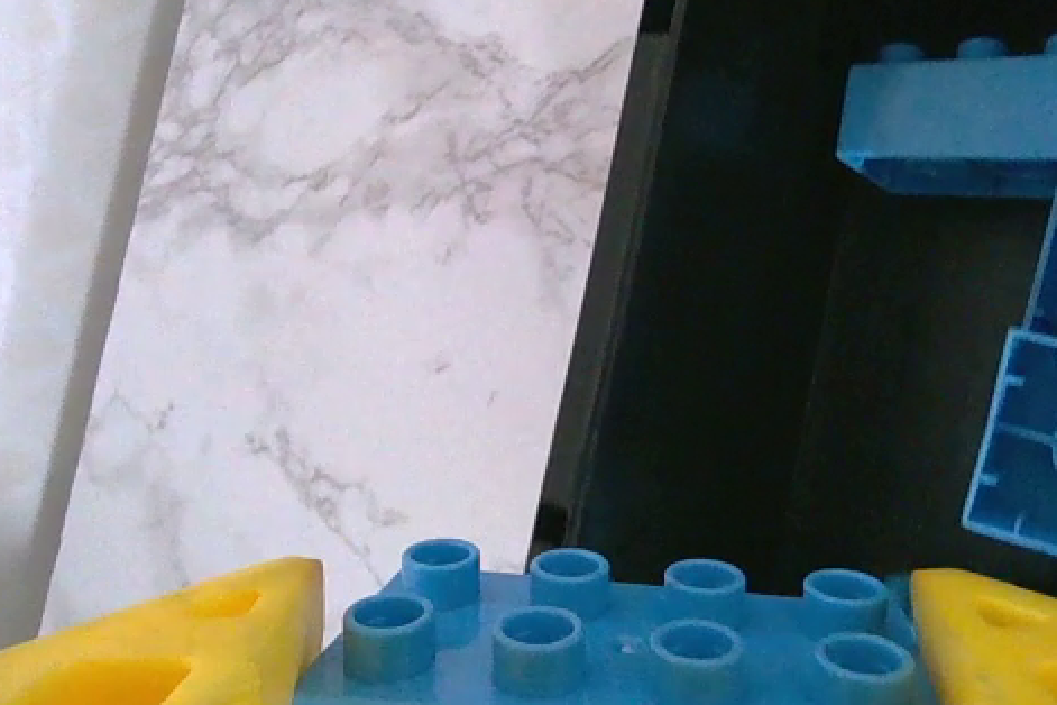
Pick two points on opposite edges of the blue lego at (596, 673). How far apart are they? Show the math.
Physical span ≈ 5.5 cm
Opposite edges: (308, 673), (923, 673)
Span in the image = 923 - 308 = 615 px
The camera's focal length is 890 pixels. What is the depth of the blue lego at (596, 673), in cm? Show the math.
Distance from the camera = focal length · physical span / span in the image = 890 · 5.5 / 615 = 8.0 cm
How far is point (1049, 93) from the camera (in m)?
0.154
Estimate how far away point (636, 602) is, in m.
0.105
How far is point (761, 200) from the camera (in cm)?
17.5
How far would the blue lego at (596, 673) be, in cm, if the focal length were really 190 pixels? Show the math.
Distance from the camera = focal length · physical span / span in the image = 190 · 5.5 / 615 = 1.7 cm
